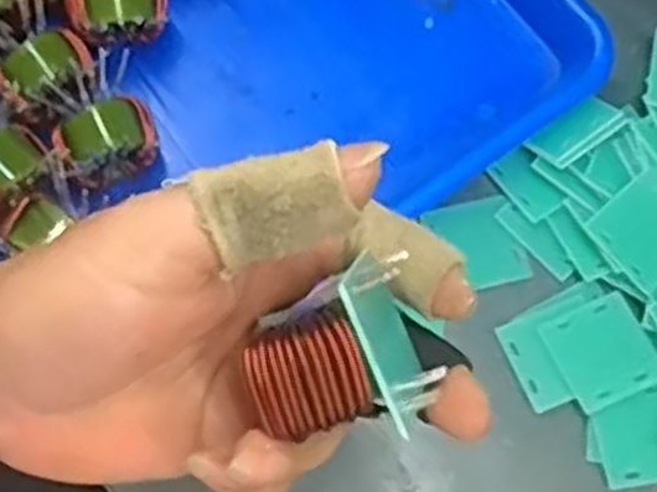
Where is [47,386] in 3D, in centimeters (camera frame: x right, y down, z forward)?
(-7.9, 3.9, 26.6)

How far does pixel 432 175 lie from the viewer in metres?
0.489

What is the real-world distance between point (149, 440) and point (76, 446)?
0.077 ft

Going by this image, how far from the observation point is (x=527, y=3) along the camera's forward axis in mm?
524

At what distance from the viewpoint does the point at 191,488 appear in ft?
1.473

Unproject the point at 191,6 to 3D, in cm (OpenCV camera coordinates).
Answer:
(-7.6, -13.1, 53.1)

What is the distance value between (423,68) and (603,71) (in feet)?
0.298

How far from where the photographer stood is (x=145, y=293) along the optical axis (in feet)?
0.823

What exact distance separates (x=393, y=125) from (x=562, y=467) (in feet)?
0.623

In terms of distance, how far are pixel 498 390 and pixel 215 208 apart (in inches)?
10.35

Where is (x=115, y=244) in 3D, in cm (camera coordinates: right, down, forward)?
(-5.6, 0.0, 25.0)

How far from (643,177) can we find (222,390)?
279 millimetres

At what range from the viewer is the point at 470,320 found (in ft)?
1.580

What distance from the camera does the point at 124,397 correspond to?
29.2 centimetres

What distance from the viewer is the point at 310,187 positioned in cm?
24.5

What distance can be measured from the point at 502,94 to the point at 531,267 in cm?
9.2

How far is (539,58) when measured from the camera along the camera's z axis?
0.515m

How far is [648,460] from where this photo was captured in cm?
46.3
